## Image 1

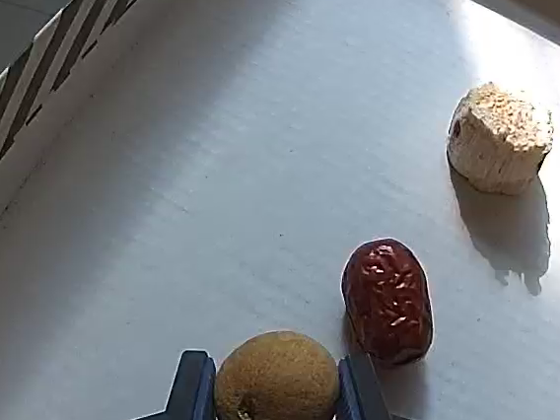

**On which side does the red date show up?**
right

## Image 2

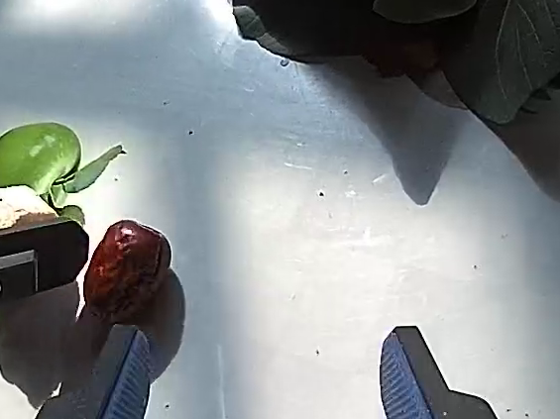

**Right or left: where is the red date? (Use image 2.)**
left

